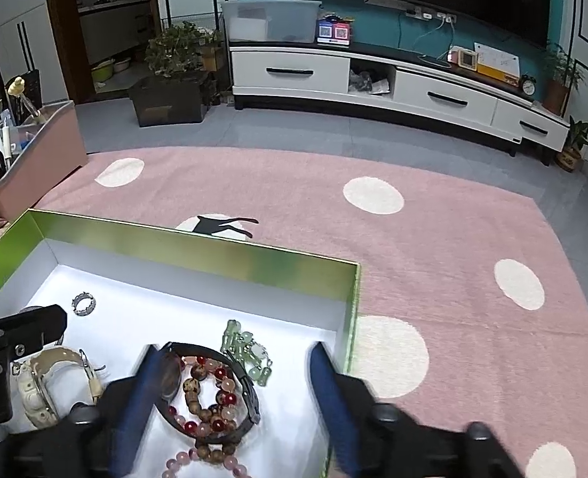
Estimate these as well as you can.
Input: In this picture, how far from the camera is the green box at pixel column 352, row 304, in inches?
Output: 6.9 in
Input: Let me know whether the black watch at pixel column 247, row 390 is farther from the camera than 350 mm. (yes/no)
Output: no
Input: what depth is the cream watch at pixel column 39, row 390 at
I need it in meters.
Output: 0.139 m
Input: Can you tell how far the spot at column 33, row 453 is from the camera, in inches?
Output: 1.9 in
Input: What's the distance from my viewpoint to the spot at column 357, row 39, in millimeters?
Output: 1639 mm
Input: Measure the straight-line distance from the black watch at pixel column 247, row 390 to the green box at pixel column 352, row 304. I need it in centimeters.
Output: 7.8 cm
